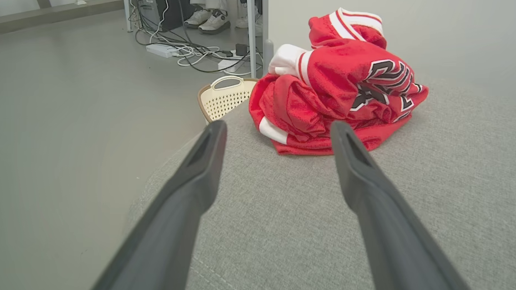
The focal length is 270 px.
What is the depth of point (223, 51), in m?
1.541
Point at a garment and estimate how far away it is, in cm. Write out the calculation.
Location: (345, 82)
Endpoints: (273, 142), (385, 48)
Apparent span = √((385 - 273)² + (142 - 48)²) = 146 px
Real span ≈ 15.5 cm
Depth = focal length × real span / apparent span = 270 × 15.5 / 146 = 28.7 cm
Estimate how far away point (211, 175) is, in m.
0.080
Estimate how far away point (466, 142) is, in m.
0.312
